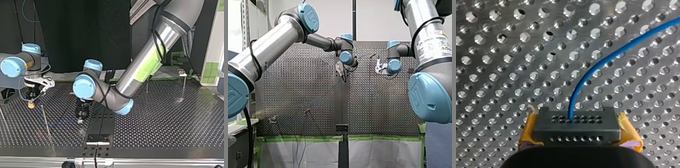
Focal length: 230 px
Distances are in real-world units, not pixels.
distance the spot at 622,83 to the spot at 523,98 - 10.2 cm.
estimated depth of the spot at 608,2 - 18.0 cm.
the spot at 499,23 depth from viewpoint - 19.7 cm.
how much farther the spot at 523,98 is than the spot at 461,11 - 5.2 cm.
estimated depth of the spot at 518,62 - 21.8 cm.
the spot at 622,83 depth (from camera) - 22.4 cm.
